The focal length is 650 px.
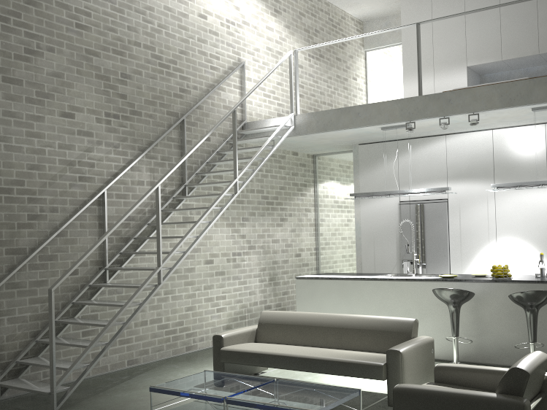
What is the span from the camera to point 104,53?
766 centimetres

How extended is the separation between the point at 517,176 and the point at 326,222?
348 cm

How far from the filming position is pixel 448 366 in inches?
192

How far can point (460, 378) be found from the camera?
190 inches

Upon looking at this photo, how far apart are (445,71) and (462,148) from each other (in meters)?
2.87

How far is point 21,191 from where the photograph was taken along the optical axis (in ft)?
21.6

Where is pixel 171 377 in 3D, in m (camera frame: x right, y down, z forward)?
(-1.13, 1.93, 7.14)

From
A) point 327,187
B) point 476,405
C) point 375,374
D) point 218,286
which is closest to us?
point 476,405

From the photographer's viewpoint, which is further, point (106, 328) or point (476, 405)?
point (106, 328)

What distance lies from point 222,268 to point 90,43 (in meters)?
3.63

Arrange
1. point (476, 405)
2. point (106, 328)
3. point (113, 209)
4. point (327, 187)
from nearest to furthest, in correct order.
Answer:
1. point (476, 405)
2. point (106, 328)
3. point (113, 209)
4. point (327, 187)

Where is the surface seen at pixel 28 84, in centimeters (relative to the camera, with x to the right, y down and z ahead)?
(-258, -127, 674)

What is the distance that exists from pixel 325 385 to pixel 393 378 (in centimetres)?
61

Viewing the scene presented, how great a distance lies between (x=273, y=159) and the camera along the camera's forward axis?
1063cm

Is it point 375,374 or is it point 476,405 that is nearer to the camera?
point 476,405

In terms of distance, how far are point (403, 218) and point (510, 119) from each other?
2223mm

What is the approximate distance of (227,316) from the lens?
9.39m

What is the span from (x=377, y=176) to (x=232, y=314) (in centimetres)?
316

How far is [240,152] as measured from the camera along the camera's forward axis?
9364 mm

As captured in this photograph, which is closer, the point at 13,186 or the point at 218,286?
the point at 13,186

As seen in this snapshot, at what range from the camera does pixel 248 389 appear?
5.44 meters

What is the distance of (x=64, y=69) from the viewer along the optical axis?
715cm

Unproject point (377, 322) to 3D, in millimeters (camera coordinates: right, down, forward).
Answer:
(1036, 1166, 6451)
